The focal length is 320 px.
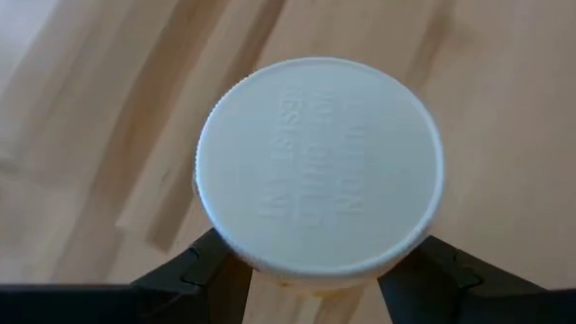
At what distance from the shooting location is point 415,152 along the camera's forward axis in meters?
0.063

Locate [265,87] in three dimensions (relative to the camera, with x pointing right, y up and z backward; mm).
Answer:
(-5, 17, -71)

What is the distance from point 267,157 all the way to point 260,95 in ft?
0.050

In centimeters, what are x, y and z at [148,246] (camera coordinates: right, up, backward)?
(-8.1, -4.9, -18.2)

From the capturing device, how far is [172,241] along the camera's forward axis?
17.9 centimetres

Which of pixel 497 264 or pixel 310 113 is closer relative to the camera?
pixel 310 113

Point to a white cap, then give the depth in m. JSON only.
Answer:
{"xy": [318, 168], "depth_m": 0.063}

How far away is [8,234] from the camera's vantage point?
21.8 centimetres

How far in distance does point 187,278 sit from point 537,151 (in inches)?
6.03

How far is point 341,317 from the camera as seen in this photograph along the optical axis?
0.466ft

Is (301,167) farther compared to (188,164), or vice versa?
(188,164)

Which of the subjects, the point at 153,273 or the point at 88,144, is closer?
the point at 153,273

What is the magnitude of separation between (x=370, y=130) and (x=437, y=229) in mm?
98

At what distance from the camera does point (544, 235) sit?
0.421 ft

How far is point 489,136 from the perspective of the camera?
0.145 m

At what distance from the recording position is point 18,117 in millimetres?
252

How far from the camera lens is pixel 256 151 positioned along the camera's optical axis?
6.5 cm

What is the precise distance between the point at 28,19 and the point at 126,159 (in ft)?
0.649
